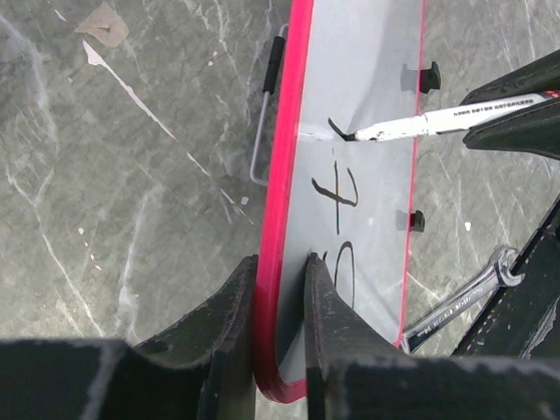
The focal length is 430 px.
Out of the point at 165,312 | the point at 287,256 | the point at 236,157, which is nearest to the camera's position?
the point at 287,256

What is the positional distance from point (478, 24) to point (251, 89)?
0.298 meters

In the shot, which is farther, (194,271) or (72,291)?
(194,271)

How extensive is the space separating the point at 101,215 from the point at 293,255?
0.248 metres

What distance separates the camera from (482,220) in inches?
18.02

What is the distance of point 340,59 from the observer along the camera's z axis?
0.537 feet

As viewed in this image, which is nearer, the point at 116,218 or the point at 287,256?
the point at 287,256

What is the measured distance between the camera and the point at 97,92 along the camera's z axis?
34.3 centimetres

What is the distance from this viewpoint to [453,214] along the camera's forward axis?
445mm

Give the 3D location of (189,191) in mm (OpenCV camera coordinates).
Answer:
(-73, -14, 357)

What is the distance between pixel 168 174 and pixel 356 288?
0.674 ft

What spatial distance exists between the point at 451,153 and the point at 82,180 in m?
0.356

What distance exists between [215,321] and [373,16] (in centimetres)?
17.5

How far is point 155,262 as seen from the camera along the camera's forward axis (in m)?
0.341

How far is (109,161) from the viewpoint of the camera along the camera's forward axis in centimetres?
33.9

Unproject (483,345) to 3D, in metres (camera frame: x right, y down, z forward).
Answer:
(0.213, 0.141, 0.436)

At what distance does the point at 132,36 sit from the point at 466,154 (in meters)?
0.348

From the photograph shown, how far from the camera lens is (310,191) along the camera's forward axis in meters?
0.140

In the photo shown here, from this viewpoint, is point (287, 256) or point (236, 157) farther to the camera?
point (236, 157)

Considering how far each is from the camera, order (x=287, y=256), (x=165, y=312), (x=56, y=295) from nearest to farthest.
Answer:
(x=287, y=256) → (x=56, y=295) → (x=165, y=312)

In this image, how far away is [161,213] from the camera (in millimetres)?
347

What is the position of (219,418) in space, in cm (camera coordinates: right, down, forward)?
(-0.9, 3.2, 6.7)

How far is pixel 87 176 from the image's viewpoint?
1.091ft
